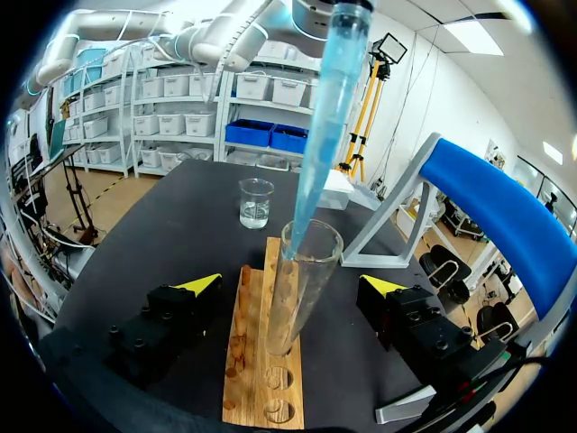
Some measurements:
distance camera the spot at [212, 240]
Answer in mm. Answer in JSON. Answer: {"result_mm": 321}
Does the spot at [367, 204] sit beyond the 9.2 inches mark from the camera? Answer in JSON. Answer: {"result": true}
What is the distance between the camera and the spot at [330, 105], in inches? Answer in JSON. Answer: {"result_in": 2.6}
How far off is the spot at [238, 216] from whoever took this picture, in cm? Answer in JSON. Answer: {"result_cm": 39.8}
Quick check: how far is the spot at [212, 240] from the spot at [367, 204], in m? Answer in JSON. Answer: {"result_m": 0.414}
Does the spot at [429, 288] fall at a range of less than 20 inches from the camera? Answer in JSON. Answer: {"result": true}
